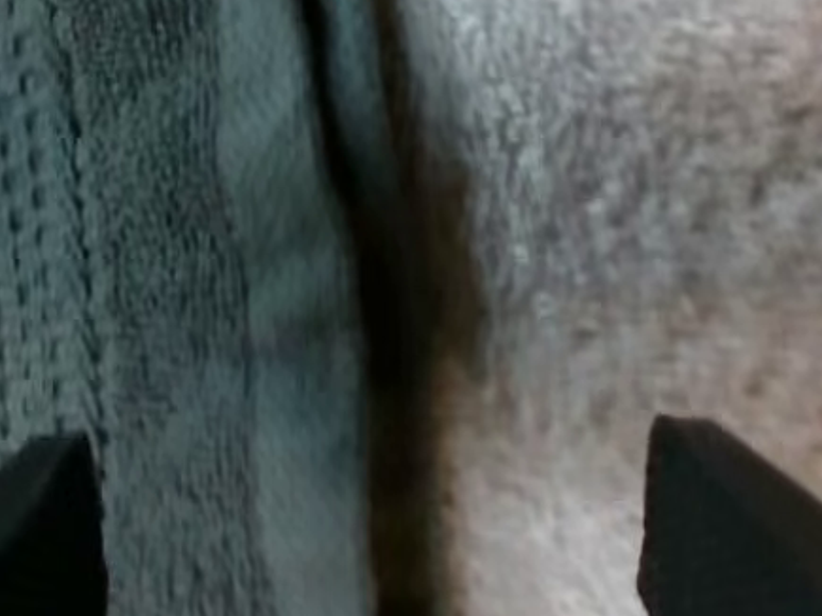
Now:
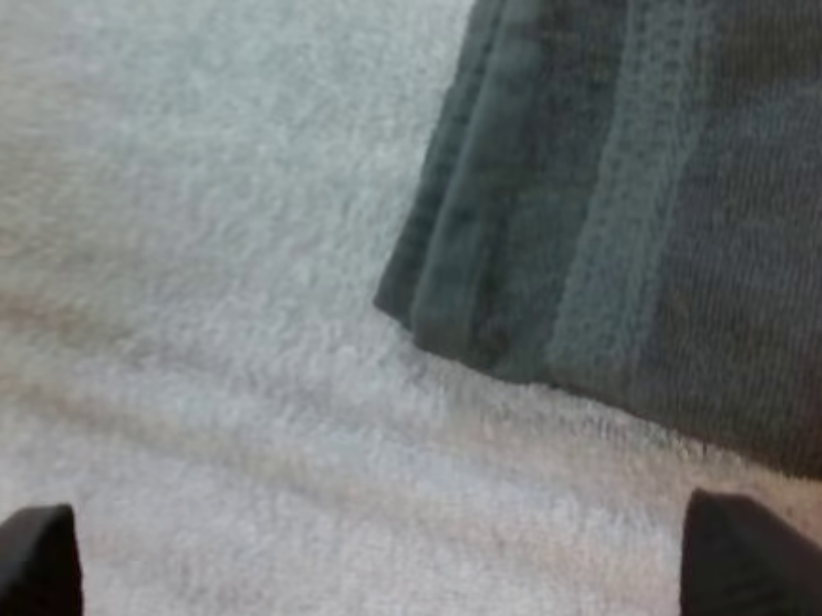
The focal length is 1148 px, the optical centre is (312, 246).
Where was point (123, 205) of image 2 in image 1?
out of view
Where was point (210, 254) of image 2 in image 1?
out of view
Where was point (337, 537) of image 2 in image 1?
out of view
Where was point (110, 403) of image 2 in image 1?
out of view
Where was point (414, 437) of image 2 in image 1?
out of view
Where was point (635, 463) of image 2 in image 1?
out of view
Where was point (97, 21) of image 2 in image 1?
out of view
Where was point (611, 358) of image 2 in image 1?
out of view
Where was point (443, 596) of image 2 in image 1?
out of view
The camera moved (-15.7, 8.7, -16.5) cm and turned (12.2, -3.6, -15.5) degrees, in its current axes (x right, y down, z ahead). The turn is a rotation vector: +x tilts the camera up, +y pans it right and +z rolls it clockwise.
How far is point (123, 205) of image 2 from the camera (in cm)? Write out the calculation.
Match in image 1: out of view, so can't triangulate
Depth by eye ≈ 45.9 cm
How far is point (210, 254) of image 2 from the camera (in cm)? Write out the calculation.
Match in image 1: out of view, so can't triangulate
Depth by eye ≈ 43.5 cm
